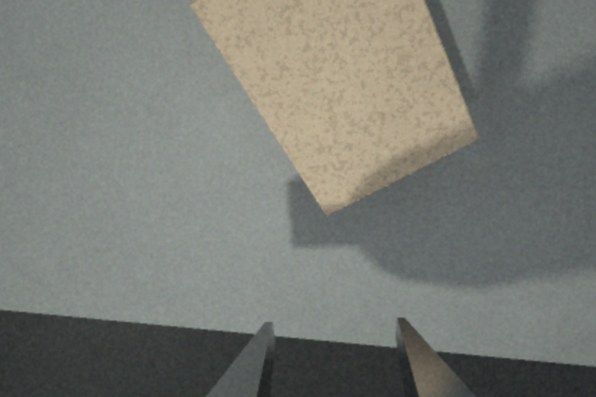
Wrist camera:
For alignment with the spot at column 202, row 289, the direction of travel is left.
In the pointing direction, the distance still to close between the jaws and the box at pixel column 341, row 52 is 6 centimeters.
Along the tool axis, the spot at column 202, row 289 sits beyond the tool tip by 9 centimeters.
